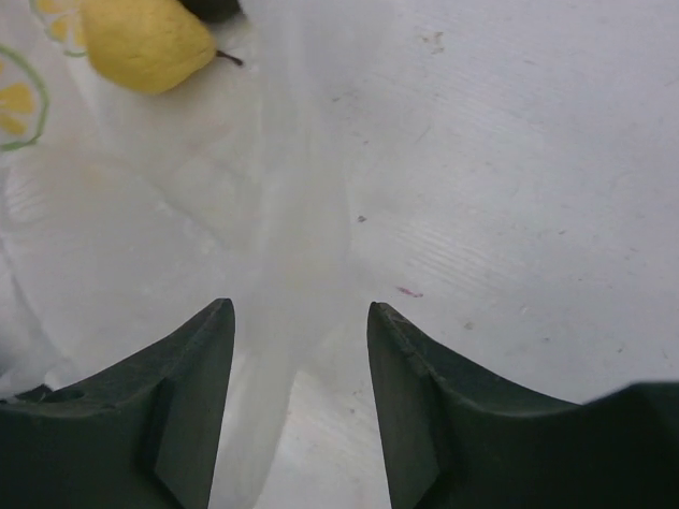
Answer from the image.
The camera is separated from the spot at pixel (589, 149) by 0.285 m.
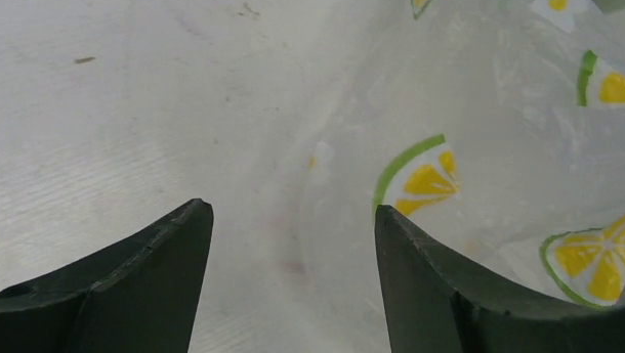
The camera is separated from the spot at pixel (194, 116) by 0.319 m.
